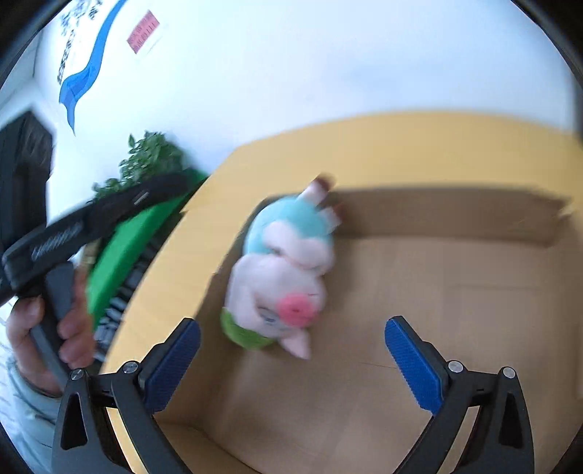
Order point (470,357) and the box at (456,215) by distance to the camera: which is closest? point (470,357)
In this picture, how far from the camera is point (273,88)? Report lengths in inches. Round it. 23 in
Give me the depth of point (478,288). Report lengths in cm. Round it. 22 cm
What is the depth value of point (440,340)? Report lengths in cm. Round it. 21 cm
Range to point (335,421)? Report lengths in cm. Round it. 21 cm
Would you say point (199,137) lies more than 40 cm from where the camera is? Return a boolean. true
